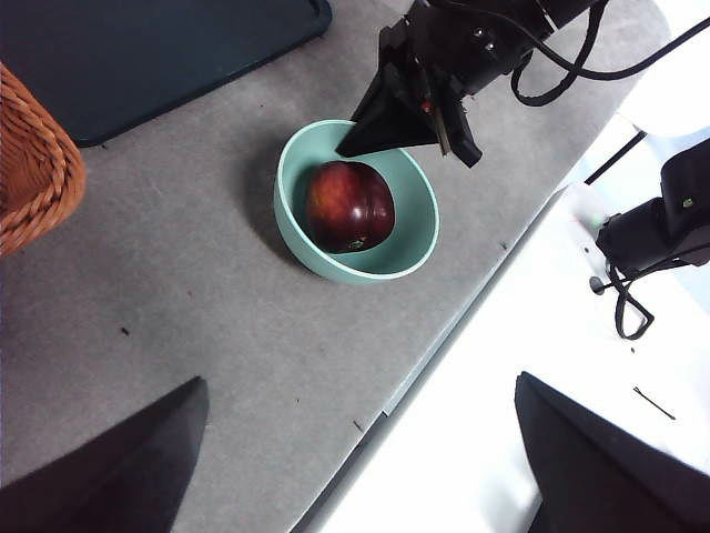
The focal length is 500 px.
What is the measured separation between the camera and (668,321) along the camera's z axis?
534 mm

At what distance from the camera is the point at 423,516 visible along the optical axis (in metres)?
0.341

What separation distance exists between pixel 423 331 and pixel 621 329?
0.759ft

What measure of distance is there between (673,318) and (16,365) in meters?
0.583

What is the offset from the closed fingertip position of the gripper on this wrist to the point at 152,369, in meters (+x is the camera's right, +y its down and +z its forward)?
(-0.124, 0.030, 0.173)

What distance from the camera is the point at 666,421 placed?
482 mm

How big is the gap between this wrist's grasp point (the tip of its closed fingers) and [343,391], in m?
0.229

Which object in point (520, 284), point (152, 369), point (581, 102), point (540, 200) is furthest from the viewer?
point (581, 102)

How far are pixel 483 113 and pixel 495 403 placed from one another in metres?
0.286

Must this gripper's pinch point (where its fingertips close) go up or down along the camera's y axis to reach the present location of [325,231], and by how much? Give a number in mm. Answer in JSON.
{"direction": "up", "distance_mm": 54}

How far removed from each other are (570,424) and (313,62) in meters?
0.402

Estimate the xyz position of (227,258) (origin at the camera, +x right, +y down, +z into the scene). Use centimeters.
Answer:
(-9.1, -0.6, 33.9)

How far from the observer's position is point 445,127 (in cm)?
31.2

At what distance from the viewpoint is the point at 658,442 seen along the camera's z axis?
1.535 ft

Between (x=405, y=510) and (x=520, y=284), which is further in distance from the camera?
(x=520, y=284)

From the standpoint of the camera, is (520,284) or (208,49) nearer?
(208,49)

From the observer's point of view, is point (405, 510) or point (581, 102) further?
point (581, 102)

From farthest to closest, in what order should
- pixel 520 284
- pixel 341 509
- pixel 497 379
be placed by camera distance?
pixel 520 284, pixel 497 379, pixel 341 509

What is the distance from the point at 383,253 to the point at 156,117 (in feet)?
0.603

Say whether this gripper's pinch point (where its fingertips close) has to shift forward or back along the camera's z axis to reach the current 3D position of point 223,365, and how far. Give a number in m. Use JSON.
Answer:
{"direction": "forward", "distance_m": 0.191}

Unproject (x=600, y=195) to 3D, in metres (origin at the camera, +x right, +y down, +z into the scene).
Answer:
(0.260, -0.078, 0.555)

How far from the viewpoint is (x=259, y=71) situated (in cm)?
40.1

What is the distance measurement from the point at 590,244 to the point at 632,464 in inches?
19.00

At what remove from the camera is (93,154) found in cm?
32.1

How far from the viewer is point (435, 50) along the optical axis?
1.020ft

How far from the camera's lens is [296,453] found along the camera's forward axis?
0.317 metres

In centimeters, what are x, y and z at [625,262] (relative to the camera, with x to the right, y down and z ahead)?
(25.8, -0.5, 49.9)
